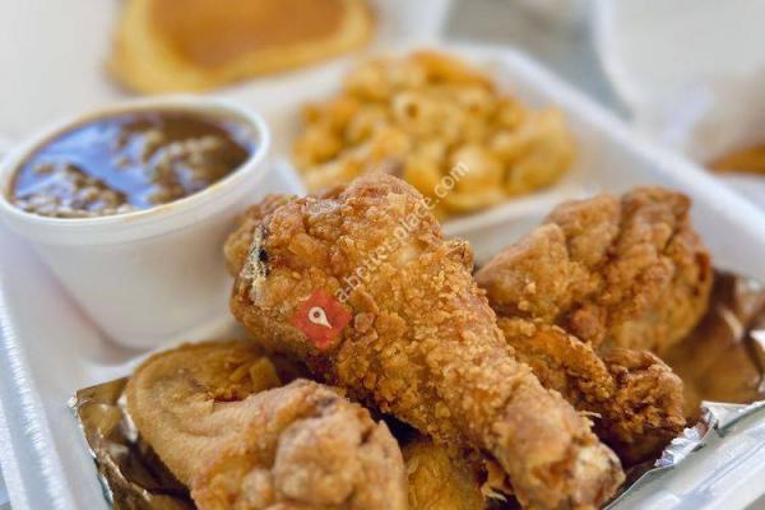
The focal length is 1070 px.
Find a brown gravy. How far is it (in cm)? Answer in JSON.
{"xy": [128, 165], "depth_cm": 30.0}
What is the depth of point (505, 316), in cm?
25.6
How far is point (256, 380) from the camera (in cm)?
25.5
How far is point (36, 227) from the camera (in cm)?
27.2
